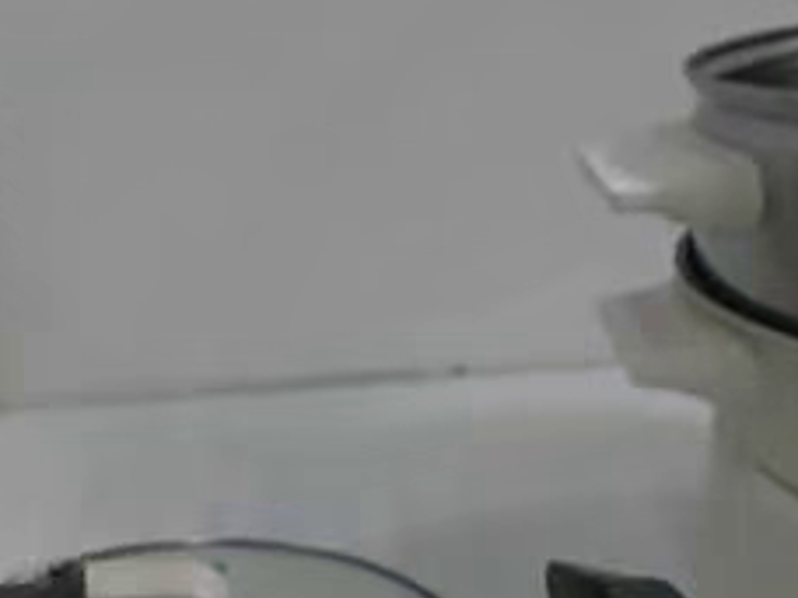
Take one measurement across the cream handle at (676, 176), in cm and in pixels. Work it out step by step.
Actual size: about 5.1 cm
Endpoints: (589, 176), (757, 176)
Size in pixels = 757 - 589 = 168 px
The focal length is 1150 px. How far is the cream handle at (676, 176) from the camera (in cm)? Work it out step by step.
Depth = focal length * actual size / size in pixels = 1150 * 5.1 / 168 = 34.9 cm
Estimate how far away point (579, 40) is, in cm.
68.3
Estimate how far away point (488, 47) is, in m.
0.69
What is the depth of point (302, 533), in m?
0.57
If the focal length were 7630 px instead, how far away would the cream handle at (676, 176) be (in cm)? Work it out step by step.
Depth = focal length * actual size / size in pixels = 7630 * 5.1 / 168 = 231.6 cm
